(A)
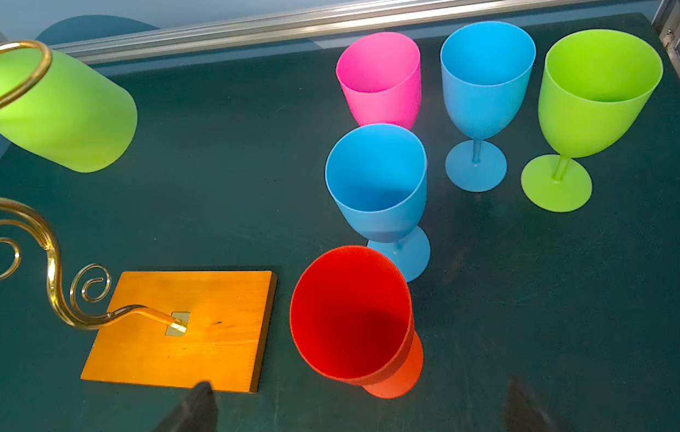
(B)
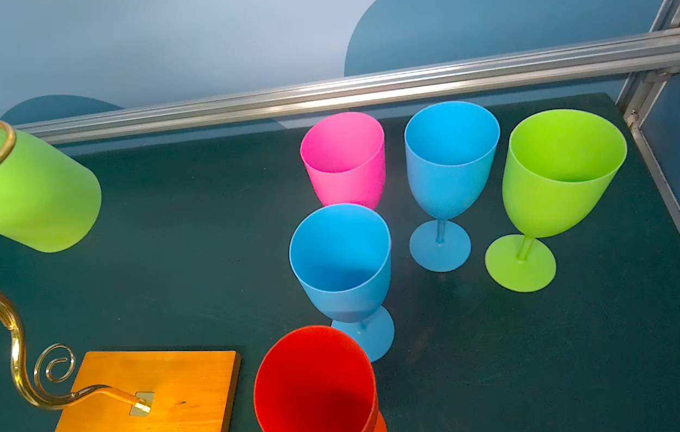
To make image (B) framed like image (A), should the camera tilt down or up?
Down
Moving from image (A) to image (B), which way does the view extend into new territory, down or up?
Up
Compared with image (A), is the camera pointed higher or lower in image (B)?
Higher
